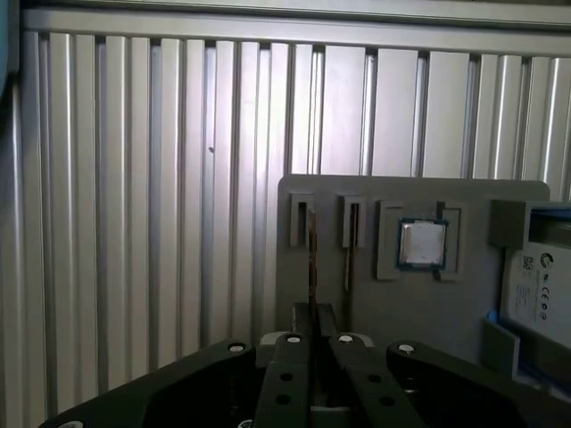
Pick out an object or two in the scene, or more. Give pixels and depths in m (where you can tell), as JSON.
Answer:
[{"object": "ram", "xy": [311, 259]}, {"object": "square chip", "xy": [421, 243], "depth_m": 0.250}]

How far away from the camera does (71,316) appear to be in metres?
0.269

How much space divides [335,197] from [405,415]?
7.53 inches

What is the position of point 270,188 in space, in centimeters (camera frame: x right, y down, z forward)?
(-1.2, -2.2, 26.4)

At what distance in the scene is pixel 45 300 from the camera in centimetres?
26.9

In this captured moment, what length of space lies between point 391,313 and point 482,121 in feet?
0.527

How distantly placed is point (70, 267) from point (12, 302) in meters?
0.053

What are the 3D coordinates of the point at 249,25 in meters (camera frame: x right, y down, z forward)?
(-0.027, -0.139, 0.253)

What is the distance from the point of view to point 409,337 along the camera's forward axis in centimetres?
26.8

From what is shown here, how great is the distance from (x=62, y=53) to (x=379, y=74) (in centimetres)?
23.1

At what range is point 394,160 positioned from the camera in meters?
0.264

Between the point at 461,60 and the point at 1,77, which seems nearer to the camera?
the point at 1,77

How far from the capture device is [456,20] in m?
0.255

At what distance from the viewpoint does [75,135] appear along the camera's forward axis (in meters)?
0.258

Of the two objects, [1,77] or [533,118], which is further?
[533,118]

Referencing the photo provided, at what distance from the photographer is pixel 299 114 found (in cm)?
26.0

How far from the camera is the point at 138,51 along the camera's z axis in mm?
253
